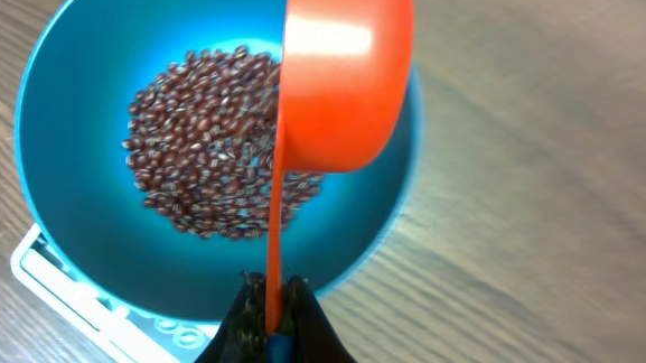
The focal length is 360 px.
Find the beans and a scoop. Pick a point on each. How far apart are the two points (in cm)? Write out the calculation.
Beans: pixel (211, 150), depth: about 20.0 cm
Scoop: pixel (344, 72), depth: about 9.1 cm
Gap in the image plane: about 5.8 cm
Depth gap = 20.0 - 9.1 = 10.9 cm
Total distance = sqrt(gap in the image plane^2 + depth gap^2) = sqrt(5.8^2 + 10.9^2) = 12.3 cm
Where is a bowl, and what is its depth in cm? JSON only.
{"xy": [54, 94], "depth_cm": 16.3}
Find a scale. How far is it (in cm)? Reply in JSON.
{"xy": [54, 273], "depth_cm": 22.0}
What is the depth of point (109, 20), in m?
0.17
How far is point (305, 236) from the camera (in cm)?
19.3
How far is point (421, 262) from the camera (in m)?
0.24
